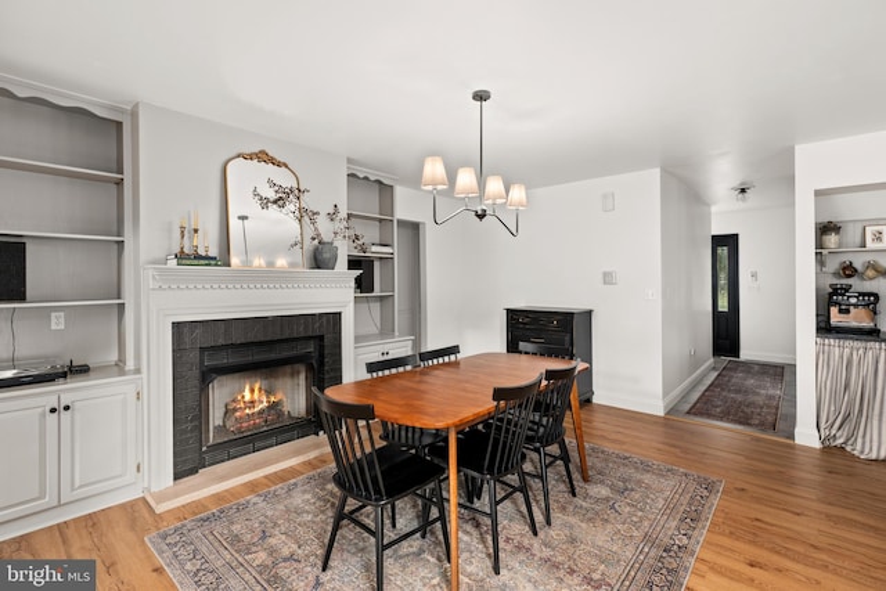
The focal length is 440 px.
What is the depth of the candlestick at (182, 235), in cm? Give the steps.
Edges: (182, 218), (181, 256)
Actual size ≈ 25.3 cm
Apparent size = sqrt((182 - 181)^2 + (256 - 218)^2) = 38 px
Depth = focal length * actual size / apparent size = 440 * 25.3 / 38 = 292.9 cm
